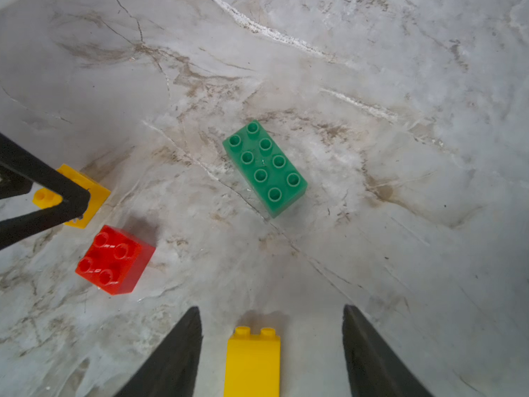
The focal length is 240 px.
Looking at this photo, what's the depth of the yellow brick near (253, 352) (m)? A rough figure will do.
0.14 m, roughly.
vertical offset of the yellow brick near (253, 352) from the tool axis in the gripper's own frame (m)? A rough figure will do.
Just 0.06 m down.
